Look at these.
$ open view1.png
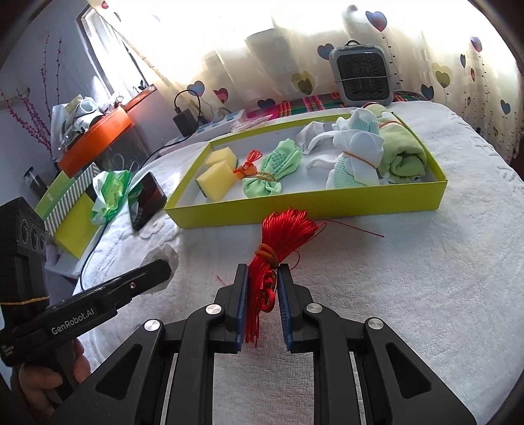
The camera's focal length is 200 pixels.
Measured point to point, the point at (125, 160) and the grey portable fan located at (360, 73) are 669 millimetres apart.
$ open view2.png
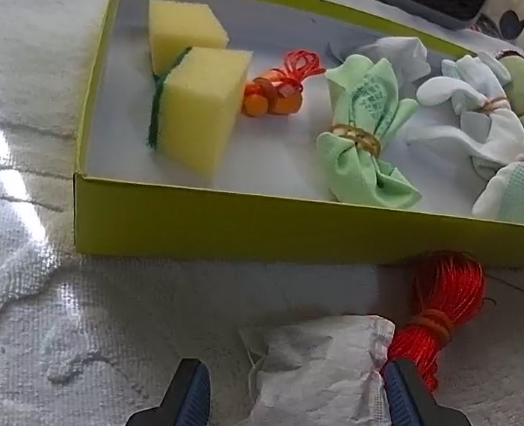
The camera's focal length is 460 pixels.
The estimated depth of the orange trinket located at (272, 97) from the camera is 189 millimetres.
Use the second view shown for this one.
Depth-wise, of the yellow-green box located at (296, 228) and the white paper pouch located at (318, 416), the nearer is the white paper pouch.
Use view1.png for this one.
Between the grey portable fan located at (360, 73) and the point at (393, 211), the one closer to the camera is the point at (393, 211).
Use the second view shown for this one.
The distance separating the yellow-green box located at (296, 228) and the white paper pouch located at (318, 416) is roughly 57 millimetres.
